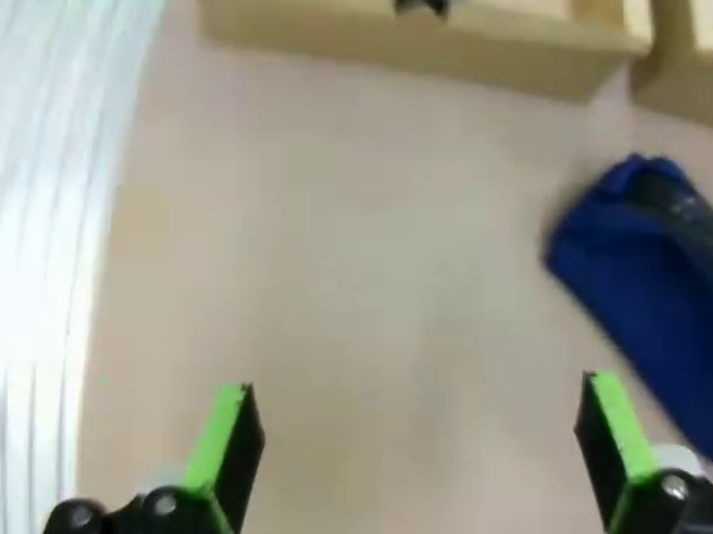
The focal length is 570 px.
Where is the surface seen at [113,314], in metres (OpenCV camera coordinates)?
(-0.139, 0.028, 0.308)

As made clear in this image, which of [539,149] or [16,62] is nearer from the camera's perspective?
[539,149]

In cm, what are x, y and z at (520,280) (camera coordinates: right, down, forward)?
(9.5, 0.8, 32.1)

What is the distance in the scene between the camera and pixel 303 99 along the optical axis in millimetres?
326

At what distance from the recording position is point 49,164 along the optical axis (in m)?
0.456

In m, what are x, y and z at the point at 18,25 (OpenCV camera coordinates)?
(-0.343, -0.236, 0.466)

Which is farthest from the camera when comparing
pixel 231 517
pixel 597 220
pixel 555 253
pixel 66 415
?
pixel 66 415

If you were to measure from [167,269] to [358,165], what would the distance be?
0.408 ft

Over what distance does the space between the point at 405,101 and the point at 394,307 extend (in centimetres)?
12.2

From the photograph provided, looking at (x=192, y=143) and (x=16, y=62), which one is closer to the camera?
(x=192, y=143)

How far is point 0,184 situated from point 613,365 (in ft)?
1.697

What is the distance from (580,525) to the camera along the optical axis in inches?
12.13

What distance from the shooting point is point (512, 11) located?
0.832 ft

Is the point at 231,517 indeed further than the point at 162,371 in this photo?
No

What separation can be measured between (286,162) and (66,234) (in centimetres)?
25.0

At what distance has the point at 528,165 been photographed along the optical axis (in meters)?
0.328

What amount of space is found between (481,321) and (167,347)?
178 millimetres

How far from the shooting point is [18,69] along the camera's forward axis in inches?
18.19

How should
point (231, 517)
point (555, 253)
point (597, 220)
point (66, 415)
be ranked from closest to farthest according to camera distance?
point (231, 517) < point (597, 220) < point (555, 253) < point (66, 415)

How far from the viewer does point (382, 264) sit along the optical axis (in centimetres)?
31.8

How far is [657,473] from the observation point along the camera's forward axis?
91 mm

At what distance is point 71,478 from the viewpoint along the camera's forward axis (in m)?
0.428

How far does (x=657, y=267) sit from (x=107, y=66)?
0.474 metres
